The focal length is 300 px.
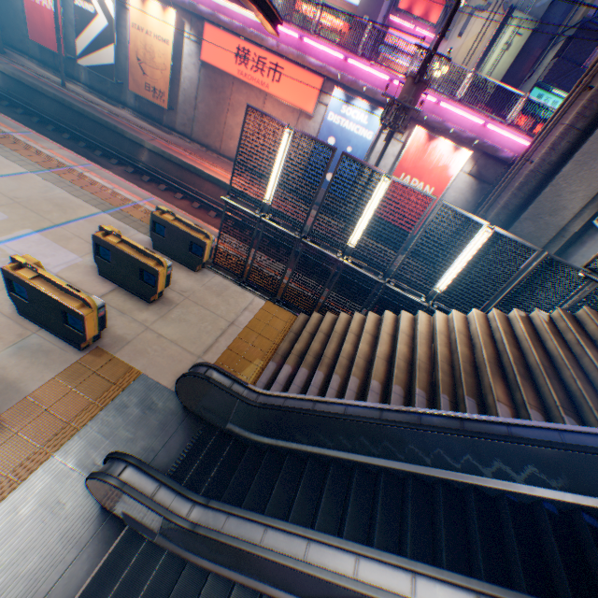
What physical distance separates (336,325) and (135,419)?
5.20 meters

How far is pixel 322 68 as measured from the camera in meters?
14.0

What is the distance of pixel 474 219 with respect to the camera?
22.4 feet

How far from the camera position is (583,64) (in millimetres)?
18953

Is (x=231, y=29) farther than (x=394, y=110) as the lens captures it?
Yes

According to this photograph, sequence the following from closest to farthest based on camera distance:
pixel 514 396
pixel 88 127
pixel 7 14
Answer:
pixel 514 396
pixel 88 127
pixel 7 14

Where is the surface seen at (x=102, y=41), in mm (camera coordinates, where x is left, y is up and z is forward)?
(10772, 14098, 16375)

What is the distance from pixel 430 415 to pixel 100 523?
17.1 feet

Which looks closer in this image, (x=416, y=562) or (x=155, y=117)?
(x=416, y=562)

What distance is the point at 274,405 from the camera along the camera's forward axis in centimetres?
524

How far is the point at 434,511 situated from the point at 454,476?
58cm

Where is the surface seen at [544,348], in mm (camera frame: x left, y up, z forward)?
(-5050, -1029, 6156)

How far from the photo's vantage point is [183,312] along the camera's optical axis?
8117 mm

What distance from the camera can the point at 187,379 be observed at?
567cm

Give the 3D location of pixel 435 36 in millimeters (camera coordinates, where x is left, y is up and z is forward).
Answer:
(-8963, 17161, 19578)

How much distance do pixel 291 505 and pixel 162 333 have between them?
4.85 meters

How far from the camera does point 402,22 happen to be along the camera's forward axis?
22.1 meters

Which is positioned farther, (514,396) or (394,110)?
(394,110)

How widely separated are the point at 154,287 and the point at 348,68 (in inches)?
543

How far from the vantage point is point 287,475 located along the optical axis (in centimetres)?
531

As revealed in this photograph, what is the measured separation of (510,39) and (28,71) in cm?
3070

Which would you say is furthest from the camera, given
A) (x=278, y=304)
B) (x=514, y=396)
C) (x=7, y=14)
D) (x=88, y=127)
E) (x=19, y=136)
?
(x=7, y=14)

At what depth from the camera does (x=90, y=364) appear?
20.3 ft
